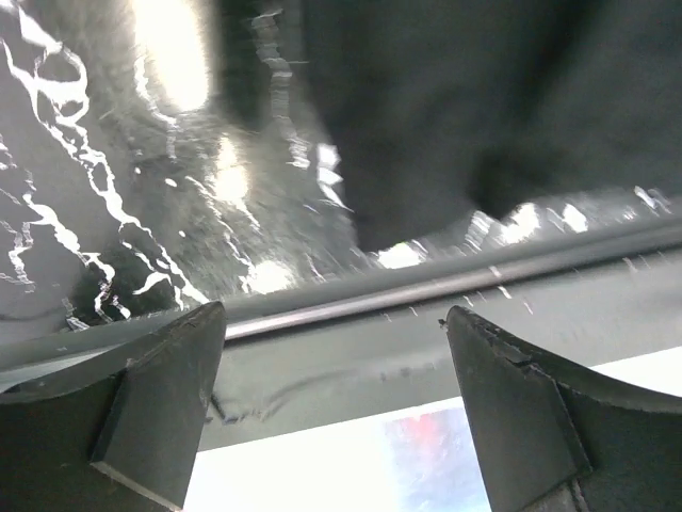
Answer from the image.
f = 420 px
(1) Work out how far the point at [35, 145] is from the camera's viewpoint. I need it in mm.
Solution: Close to 177 millimetres.
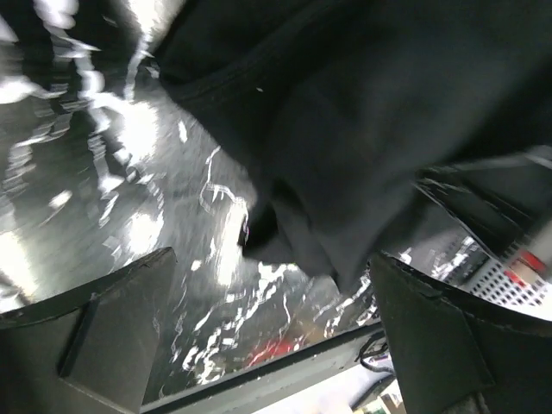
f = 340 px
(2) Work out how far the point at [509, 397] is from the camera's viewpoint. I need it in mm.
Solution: Close to 62 millimetres.
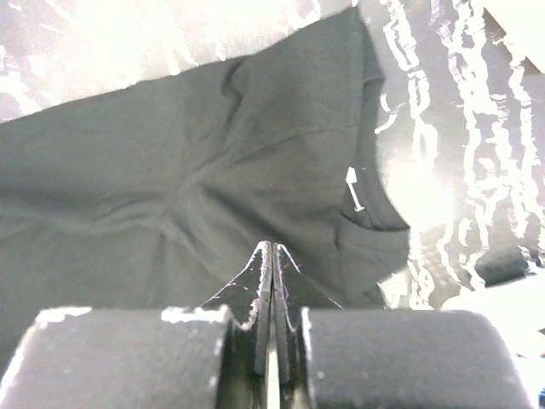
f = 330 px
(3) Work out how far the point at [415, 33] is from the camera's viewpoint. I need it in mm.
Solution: Close to 309 millimetres.
